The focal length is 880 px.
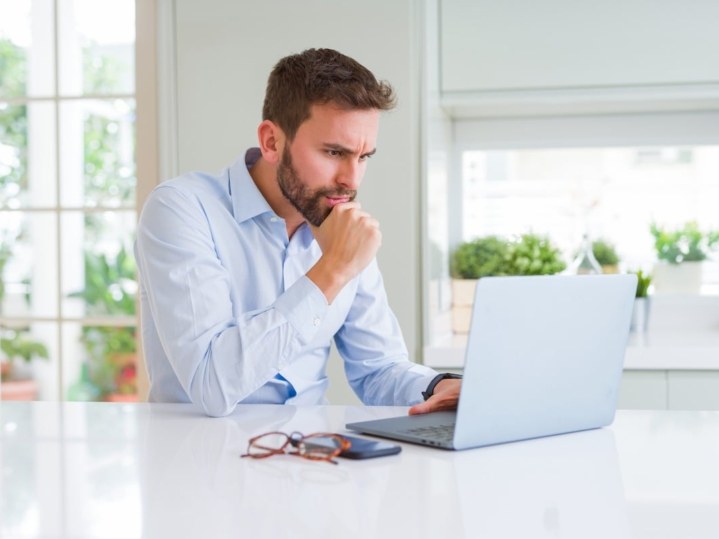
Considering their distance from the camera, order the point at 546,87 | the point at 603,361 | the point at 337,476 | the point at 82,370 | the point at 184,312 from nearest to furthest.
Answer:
the point at 337,476 < the point at 603,361 < the point at 184,312 < the point at 546,87 < the point at 82,370

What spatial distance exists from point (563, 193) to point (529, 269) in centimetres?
46

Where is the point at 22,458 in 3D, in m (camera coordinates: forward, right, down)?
(1.15, -0.44, 0.25)

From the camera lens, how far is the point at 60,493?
96 centimetres

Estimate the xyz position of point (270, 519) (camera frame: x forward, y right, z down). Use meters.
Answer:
(0.84, -0.08, 0.24)

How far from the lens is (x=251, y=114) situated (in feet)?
9.41

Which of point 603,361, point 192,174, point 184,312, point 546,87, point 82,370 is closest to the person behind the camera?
point 603,361

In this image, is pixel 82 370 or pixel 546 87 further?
pixel 82 370

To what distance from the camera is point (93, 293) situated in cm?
672

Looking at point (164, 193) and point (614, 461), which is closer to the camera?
point (614, 461)

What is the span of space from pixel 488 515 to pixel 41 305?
23.7 ft

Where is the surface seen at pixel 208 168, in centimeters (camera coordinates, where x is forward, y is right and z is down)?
(288, -49, -33)

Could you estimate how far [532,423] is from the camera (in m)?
1.20

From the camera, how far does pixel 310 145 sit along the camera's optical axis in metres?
1.73

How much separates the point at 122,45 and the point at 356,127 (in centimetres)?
675

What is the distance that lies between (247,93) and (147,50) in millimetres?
390

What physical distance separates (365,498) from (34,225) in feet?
22.9

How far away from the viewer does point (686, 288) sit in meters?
3.31

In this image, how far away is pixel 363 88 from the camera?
1694 mm

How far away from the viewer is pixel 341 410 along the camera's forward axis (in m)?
1.47

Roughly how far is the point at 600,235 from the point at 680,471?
2436mm

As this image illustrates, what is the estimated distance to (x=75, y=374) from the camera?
6966 mm

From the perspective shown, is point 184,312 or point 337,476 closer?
point 337,476
